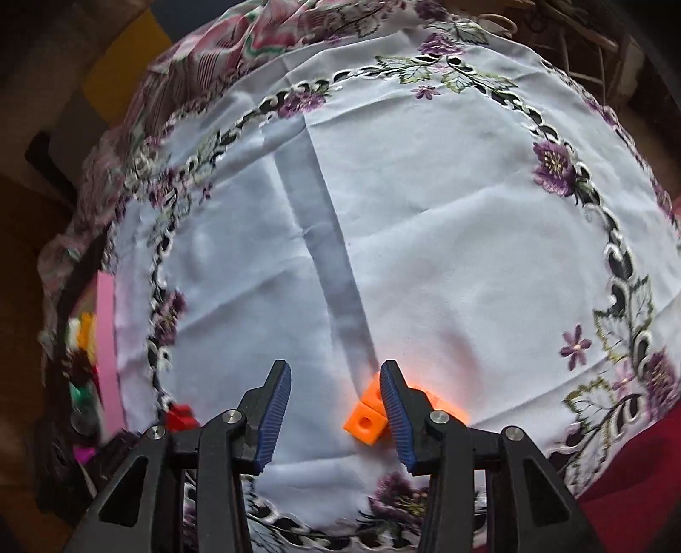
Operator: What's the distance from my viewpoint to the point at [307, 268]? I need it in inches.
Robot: around 7.6 in
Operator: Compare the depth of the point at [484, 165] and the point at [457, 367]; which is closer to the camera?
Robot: the point at [457, 367]
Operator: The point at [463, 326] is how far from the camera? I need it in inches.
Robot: around 5.8 in
